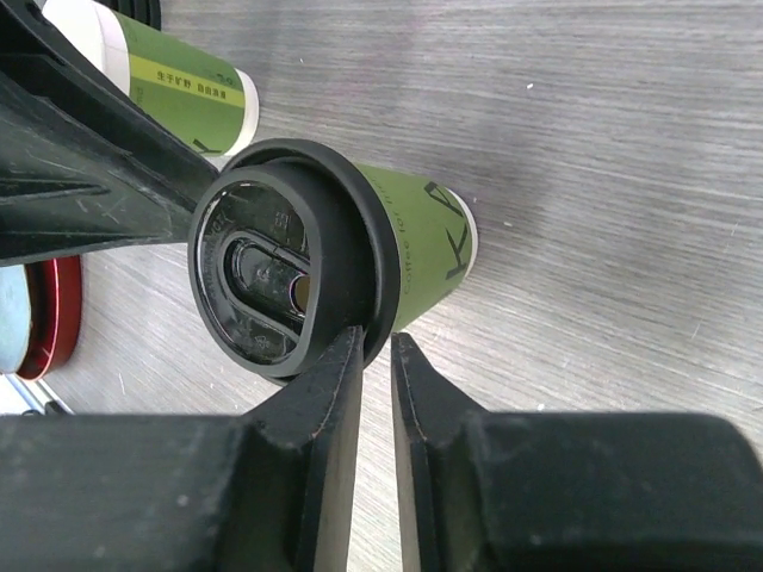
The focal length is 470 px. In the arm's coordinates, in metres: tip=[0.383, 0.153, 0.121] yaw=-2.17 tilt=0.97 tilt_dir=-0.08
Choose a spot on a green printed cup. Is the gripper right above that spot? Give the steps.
Green printed cup: at (197, 95)
Spot straight below the gripper: (377, 341)
Gap right in the image ≈ -0.172 m
Gap up in the image ≈ 0.121 m
Image right, in the arm's axes = (cos(yaw), sin(yaw)) = (cos(-2.17), sin(-2.17)) = (-0.564, -0.826)
Image up, in the arm's axes = (-sin(yaw), cos(yaw)) = (0.826, -0.564)
Move = gap right × image right + gap up × image up = -0.172 × (-0.564, -0.826) + 0.121 × (0.826, -0.564) = (0.197, 0.074) m
New position = tip + move = (0.383, 0.153) + (0.197, 0.074) = (0.580, 0.227) m
Distance to move = √(0.197² + 0.074²) = 0.210 m
Lined up (within 0.02 m)? 0.210 ≥ 0.02, so no
